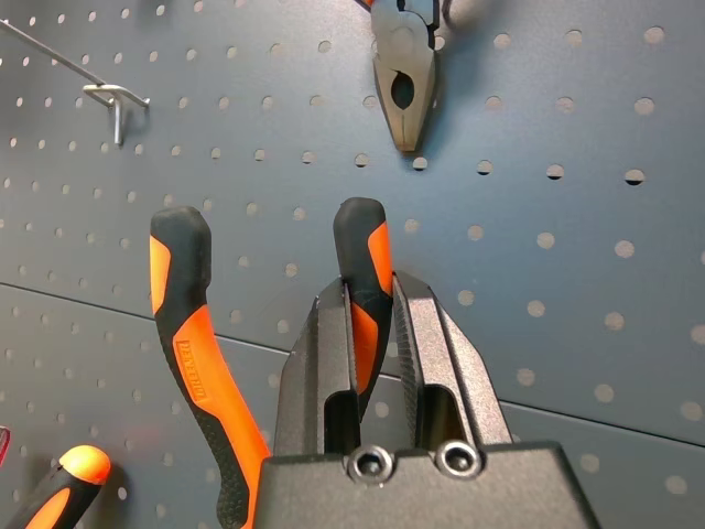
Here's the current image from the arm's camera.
The picture puts the spot at [139, 348] at a depth of 228 mm.
The direct distance between the spot at [676, 374] and the spot at [464, 220] works out to 91 mm.
Looking through the camera, the spot at [464, 220] is about 177 mm away.
Of the spot at [451, 17] and the spot at [676, 374], the one farther from the camera is the spot at [451, 17].
Straight-line distance, the spot at [139, 348] to the spot at [588, 371]: 210 mm.
